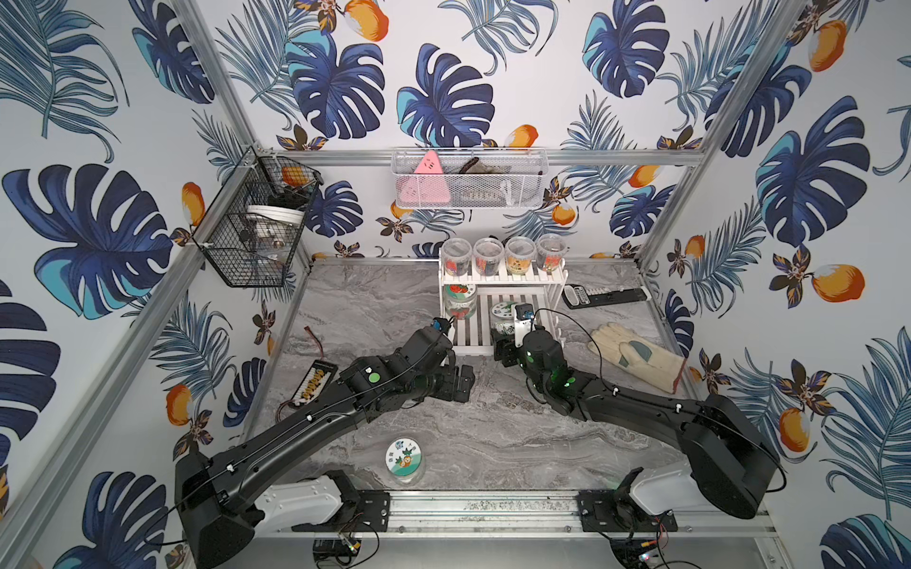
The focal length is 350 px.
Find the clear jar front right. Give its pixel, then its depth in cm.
(520, 252), 79.2 cm
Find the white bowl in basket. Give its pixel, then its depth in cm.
(280, 217), 80.9 cm
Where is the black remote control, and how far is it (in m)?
(573, 296), 1.137 m
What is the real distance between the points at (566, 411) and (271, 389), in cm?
76.4
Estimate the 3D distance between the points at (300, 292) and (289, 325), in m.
0.138
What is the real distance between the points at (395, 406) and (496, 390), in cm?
47.1
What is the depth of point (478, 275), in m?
0.825
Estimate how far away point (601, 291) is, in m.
1.146
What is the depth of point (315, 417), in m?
0.456
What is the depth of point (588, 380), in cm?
63.5
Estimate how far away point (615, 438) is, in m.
0.863
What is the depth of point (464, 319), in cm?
92.2
